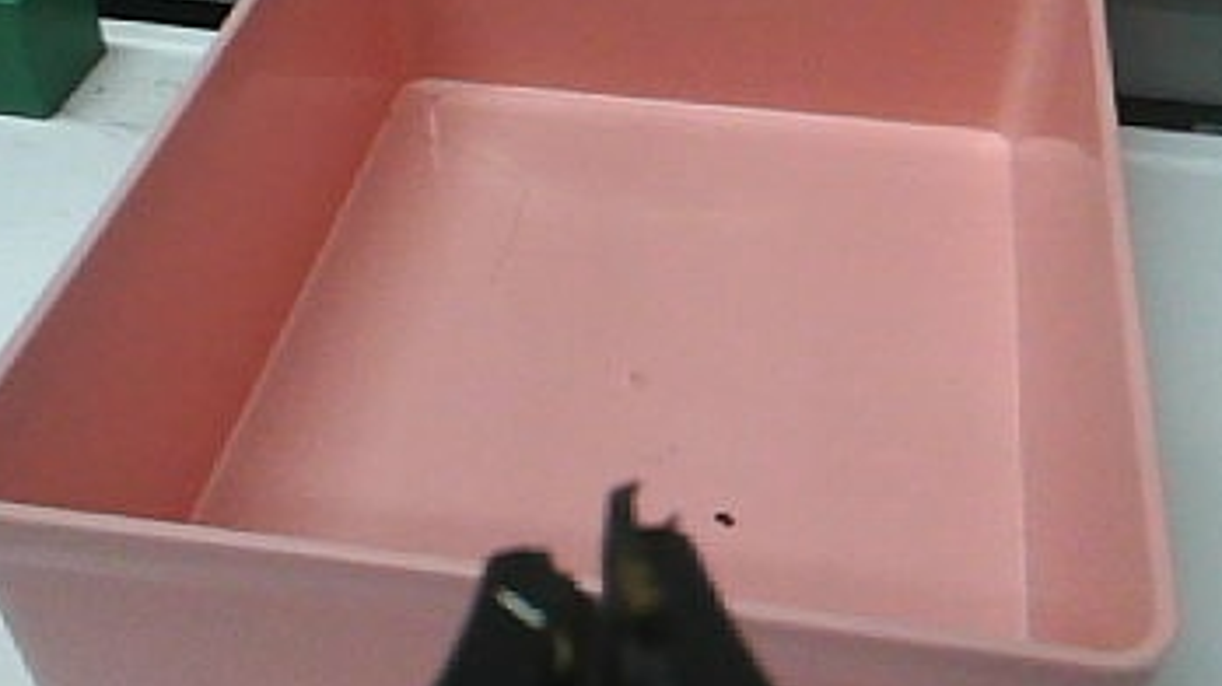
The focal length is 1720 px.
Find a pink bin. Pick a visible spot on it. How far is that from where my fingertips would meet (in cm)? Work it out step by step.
Where the fingertips would meet: at (607, 677), depth ≈ 11.7 cm
Pink bin: at (681, 166), depth ≈ 58.0 cm
Forward = object depth - fingertip depth = 58.0 - 11.7 = 46.3 cm
Right of the fingertips ≈ 3.7 cm
Down from the fingertips ≈ -4.5 cm
Straight-line distance = √(forward² + right² + down²) = √(46.3² + 3.7² + (-4.5)²) = 46.7 cm
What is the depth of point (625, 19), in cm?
59.4
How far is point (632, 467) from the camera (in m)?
0.472
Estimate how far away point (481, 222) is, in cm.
55.7
